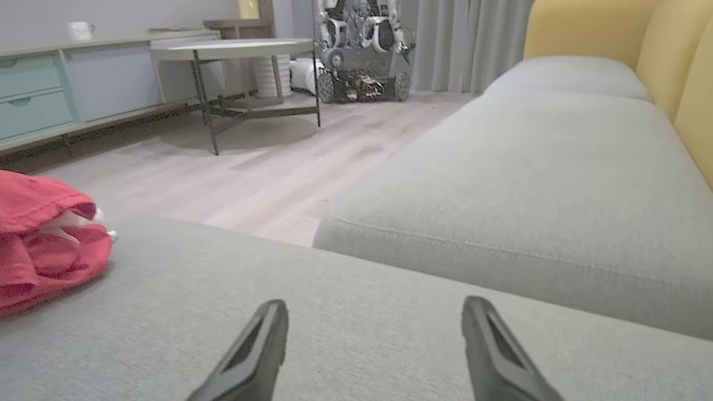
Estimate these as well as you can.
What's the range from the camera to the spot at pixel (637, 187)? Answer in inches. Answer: around 24.3 inches
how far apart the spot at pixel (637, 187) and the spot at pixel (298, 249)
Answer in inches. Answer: around 19.5 inches
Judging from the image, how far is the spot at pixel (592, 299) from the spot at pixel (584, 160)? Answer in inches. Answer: around 12.8 inches
